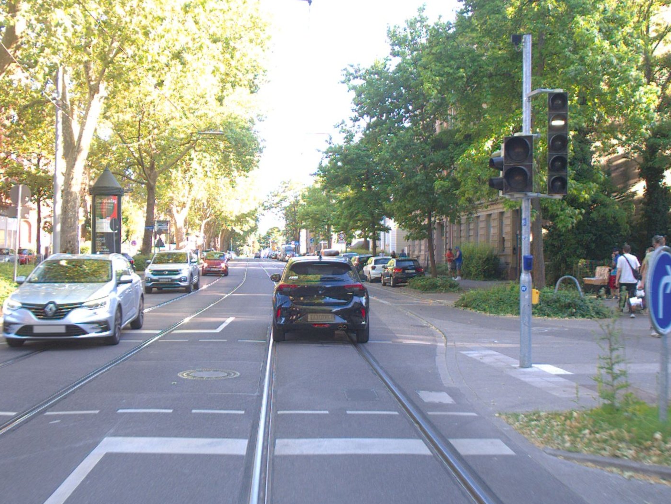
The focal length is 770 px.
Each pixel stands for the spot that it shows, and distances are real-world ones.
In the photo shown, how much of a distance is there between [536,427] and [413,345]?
602 centimetres

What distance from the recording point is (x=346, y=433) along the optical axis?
659cm

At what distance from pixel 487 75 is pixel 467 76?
975 mm

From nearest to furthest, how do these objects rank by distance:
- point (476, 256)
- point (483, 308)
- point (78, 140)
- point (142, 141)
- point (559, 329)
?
point (559, 329), point (483, 308), point (78, 140), point (476, 256), point (142, 141)

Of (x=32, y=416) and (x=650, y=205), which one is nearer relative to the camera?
(x=32, y=416)

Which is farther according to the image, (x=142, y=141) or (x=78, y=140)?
(x=142, y=141)

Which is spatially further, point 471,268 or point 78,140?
point 471,268

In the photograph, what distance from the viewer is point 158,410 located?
24.0 ft

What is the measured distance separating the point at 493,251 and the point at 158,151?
25224 millimetres

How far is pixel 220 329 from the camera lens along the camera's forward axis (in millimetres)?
14762

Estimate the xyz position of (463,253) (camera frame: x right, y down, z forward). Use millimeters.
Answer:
(7092, 80, 43416)

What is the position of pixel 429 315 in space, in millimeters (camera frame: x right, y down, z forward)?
(2338, 1505, 19423)

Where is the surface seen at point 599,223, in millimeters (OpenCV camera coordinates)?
(11074, -1158, 33034)

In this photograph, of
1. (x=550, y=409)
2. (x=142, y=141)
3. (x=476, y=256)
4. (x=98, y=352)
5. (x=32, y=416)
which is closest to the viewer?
(x=32, y=416)

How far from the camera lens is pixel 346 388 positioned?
8.70m

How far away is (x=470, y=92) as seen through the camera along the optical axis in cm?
2339

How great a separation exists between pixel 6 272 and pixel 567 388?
18.0 meters

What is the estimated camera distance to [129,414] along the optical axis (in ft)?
23.5

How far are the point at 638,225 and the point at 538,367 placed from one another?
989 inches

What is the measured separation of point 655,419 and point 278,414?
333 cm

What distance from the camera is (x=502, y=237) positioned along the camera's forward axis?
43307 millimetres

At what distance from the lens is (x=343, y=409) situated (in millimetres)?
7615

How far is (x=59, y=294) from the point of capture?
12239mm
